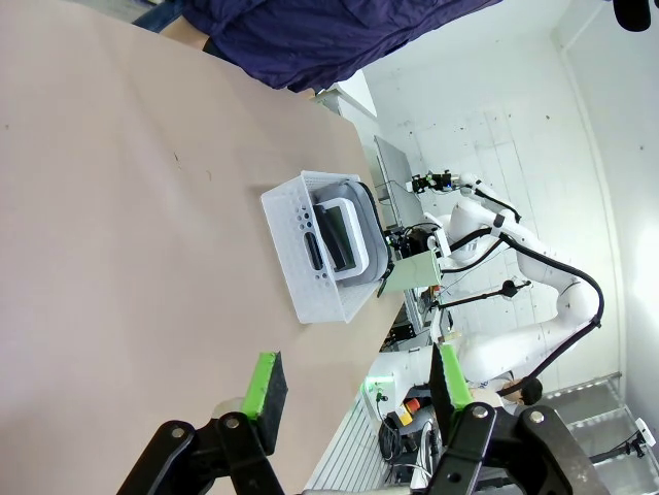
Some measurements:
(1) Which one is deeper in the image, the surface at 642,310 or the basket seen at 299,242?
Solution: the surface at 642,310
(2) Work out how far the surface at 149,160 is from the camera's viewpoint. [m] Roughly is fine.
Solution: 0.33 meters
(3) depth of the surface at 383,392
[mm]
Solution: 1031 millimeters
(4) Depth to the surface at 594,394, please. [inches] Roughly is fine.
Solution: 113 inches
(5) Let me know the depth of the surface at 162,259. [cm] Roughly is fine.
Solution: 32 centimeters
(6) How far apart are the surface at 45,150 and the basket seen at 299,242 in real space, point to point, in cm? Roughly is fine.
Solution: 34 centimeters
